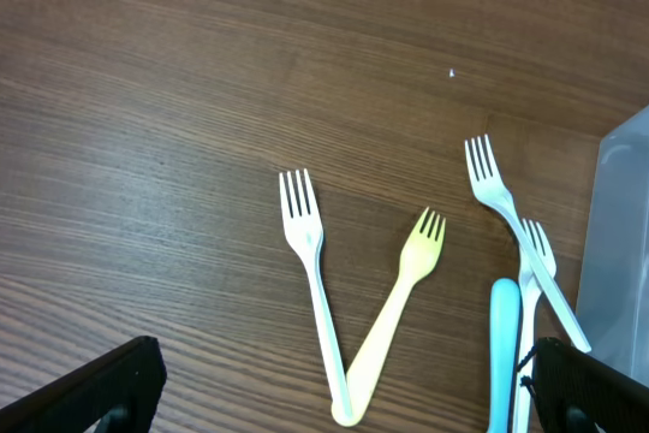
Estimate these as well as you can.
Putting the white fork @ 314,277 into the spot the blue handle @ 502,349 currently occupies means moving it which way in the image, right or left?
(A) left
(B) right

B

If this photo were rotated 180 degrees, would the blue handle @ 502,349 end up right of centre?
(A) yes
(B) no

B

